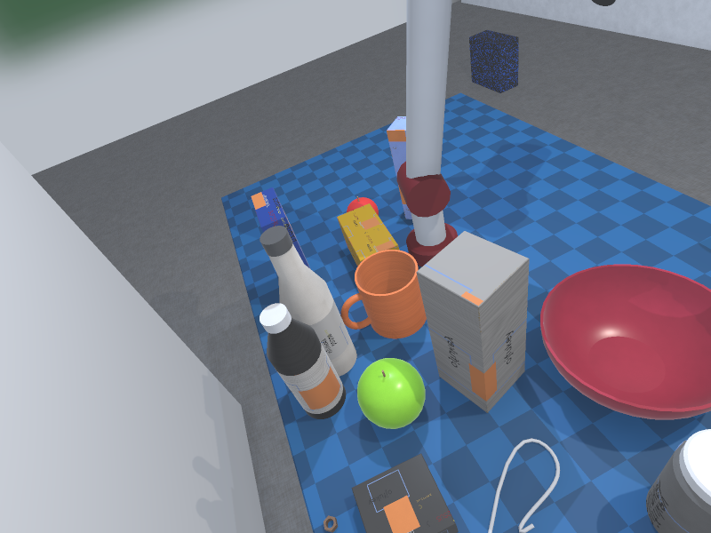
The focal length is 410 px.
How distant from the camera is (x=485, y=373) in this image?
414mm

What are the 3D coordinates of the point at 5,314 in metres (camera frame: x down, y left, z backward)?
(0.070, 0.518, -0.606)

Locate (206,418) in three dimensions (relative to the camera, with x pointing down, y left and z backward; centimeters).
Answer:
(42.6, 41.6, -114.4)

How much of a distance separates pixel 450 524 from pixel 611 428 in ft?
0.648

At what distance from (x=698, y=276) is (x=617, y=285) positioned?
0.127 metres

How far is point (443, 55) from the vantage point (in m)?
0.463

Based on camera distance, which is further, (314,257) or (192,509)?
(192,509)

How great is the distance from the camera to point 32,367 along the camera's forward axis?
23.93 inches

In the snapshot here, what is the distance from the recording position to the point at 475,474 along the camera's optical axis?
0.427 meters

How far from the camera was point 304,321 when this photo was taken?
1.556 ft

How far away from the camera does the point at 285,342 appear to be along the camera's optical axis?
42.7 centimetres

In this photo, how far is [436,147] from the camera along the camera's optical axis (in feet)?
1.755

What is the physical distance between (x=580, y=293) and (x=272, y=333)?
0.373 metres

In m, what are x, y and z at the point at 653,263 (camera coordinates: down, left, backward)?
(-0.004, -0.406, -0.556)

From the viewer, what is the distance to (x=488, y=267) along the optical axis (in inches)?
14.58

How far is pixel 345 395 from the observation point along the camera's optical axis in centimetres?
52.9

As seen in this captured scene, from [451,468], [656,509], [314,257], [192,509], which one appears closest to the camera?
[656,509]

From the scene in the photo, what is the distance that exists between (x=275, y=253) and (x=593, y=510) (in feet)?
1.280

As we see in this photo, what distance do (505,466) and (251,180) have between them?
8.649 feet

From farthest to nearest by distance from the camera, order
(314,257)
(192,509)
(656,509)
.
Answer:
1. (192,509)
2. (314,257)
3. (656,509)

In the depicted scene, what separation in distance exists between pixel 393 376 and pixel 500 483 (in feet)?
0.488

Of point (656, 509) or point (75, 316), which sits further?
point (75, 316)

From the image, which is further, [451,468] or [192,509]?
[192,509]
